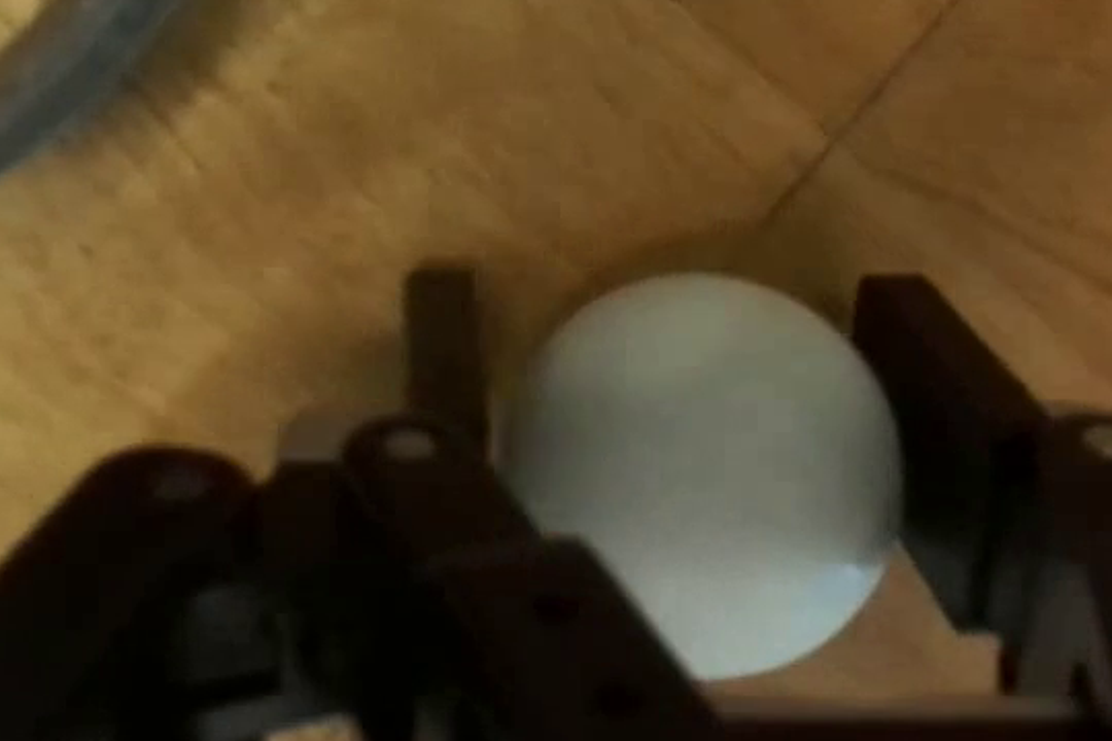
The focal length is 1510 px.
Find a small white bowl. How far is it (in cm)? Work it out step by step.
Pixel: (703, 470)
Edge pixels: (573, 316), (865, 600)
Apparent span = √((865 - 573)² + (600 - 316)²) = 407 px
Actual span ≈ 4.1 cm
Depth = focal length × actual span / apparent span = 1510 × 4.1 / 407 = 15.2 cm
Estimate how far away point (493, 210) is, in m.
0.170
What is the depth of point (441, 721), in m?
0.101
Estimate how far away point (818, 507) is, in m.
0.149
